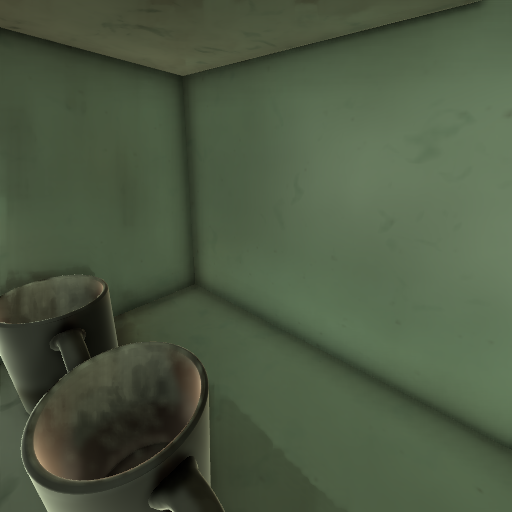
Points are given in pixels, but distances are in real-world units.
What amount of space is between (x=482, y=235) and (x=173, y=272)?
1.185 ft

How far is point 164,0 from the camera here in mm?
163

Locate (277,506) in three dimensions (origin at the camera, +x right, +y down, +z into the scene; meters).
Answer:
(0.014, 0.159, 0.167)

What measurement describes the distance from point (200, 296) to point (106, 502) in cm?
31.0

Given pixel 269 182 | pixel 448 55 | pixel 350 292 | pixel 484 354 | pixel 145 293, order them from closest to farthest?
pixel 448 55
pixel 484 354
pixel 350 292
pixel 269 182
pixel 145 293

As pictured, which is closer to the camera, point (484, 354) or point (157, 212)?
point (484, 354)

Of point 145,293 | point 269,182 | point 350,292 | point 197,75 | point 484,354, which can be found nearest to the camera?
point 484,354

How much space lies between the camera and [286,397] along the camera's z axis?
24.2 cm

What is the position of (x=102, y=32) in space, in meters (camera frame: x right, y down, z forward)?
(-0.123, -0.179, 0.211)

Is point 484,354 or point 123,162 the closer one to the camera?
point 484,354

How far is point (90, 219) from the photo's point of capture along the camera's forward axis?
29.8 cm

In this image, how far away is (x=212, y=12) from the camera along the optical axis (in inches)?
6.88

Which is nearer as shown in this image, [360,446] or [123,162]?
[360,446]

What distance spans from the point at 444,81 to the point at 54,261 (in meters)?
0.377

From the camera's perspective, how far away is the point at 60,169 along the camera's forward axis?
26.5 cm

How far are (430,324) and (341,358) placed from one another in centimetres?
10.2

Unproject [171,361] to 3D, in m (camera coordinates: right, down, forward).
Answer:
(-0.053, 0.066, 0.166)

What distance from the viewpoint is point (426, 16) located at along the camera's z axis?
172 millimetres

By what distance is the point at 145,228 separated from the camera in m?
0.350

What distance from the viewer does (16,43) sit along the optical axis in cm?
22.1

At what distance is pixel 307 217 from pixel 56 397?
233 millimetres

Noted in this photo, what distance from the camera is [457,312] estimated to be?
204mm

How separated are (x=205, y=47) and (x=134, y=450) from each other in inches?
13.00
